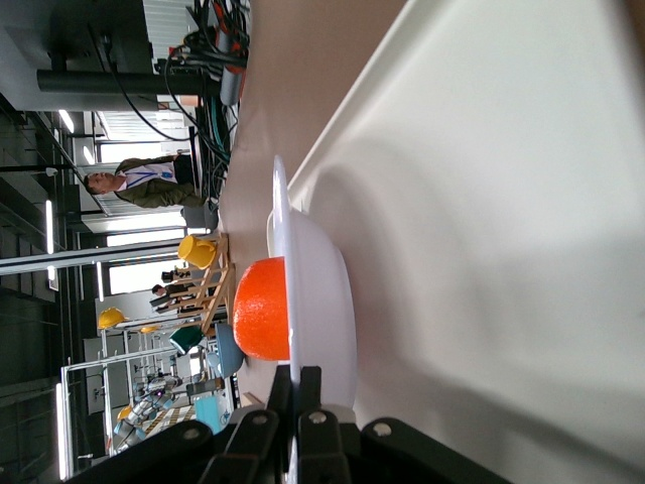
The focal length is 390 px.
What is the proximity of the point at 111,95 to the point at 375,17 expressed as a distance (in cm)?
78.0

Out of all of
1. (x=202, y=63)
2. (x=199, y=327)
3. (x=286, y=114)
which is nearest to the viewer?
(x=286, y=114)

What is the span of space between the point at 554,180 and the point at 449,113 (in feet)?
0.171

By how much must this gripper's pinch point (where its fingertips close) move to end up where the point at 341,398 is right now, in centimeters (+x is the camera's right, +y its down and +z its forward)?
(1.8, 1.3, 1.8)

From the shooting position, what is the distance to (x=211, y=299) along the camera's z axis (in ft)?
3.451

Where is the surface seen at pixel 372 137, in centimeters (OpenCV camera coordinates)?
(2.5, -5.6, 20.6)

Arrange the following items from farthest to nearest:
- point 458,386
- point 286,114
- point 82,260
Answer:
point 82,260, point 286,114, point 458,386

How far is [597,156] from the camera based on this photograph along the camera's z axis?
0.096m

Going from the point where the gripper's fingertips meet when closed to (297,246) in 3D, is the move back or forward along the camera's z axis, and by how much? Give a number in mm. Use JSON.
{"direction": "forward", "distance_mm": 29}

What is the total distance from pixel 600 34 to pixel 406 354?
151mm

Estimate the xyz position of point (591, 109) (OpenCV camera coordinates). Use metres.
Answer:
(0.066, -0.033, 0.096)

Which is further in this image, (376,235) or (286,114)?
(286,114)

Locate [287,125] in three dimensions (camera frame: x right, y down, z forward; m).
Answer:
(-0.036, -0.114, 0.377)

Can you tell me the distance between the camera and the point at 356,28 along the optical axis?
21.8 centimetres

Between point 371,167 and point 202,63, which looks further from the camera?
point 202,63

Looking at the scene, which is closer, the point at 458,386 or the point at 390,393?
the point at 458,386

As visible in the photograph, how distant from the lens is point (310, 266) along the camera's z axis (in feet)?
0.633

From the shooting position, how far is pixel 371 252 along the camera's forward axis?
22.2 centimetres

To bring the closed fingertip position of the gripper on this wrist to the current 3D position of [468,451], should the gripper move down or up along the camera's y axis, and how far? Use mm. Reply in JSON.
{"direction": "down", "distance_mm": 25}

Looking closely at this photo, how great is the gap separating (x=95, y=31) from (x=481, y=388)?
2.770ft

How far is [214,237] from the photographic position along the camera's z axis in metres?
1.016

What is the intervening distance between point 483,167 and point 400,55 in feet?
0.225

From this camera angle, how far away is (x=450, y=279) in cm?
15.7

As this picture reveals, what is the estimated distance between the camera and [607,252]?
9.6 centimetres

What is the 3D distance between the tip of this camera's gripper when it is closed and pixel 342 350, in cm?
3.0

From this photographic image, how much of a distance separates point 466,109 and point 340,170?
0.120 metres

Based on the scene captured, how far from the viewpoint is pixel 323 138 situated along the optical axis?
0.813 feet
